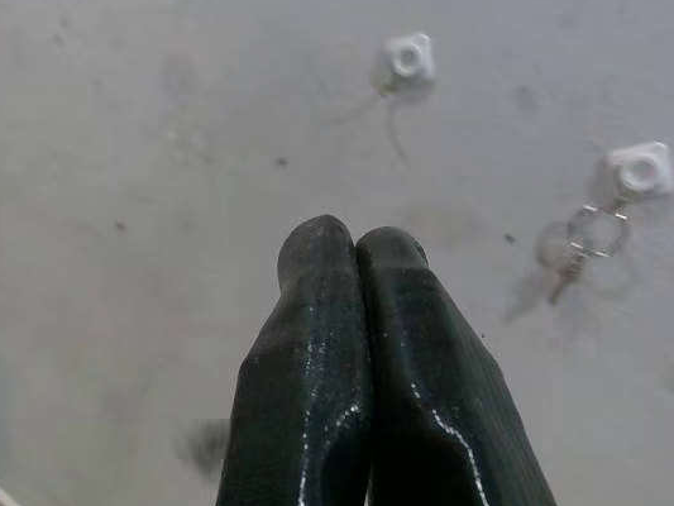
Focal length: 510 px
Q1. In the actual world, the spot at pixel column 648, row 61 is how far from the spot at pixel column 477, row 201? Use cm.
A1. ~18.1 centimetres

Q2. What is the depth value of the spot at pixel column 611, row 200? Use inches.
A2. ~18.0 inches

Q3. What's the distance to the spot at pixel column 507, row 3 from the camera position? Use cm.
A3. ~46.4 centimetres

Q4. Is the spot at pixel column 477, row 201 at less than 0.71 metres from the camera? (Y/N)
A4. Y

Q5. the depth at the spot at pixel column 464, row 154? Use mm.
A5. ~500 millimetres

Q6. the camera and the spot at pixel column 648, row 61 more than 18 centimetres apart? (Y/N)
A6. Y

